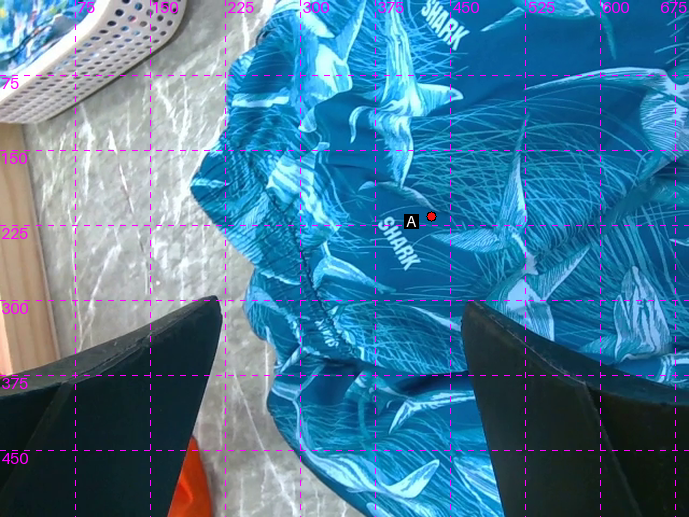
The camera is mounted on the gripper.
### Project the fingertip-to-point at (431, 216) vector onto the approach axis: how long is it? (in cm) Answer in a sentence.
The point at (431, 216) is 5.4 cm ahead.

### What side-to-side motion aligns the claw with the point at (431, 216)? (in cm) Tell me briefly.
Looks like 4.0 cm to the right.

